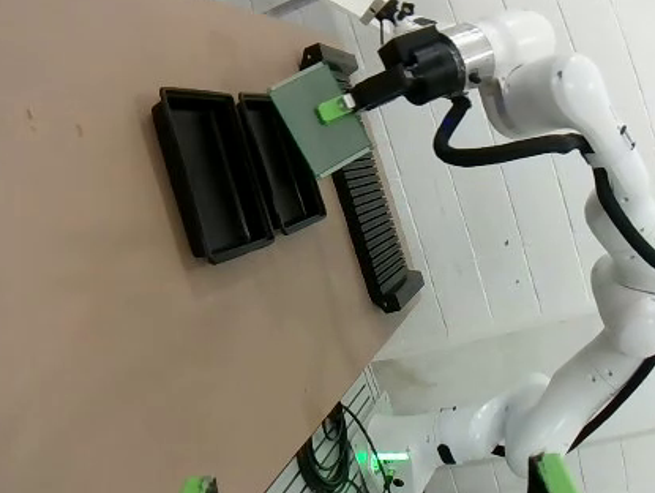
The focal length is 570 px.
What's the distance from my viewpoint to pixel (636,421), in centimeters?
199.7
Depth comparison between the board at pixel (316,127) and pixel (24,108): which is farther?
board at pixel (316,127)
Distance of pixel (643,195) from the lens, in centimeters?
68.1
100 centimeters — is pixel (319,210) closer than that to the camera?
yep
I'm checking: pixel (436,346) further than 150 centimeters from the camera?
yep
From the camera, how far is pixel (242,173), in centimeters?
67.9
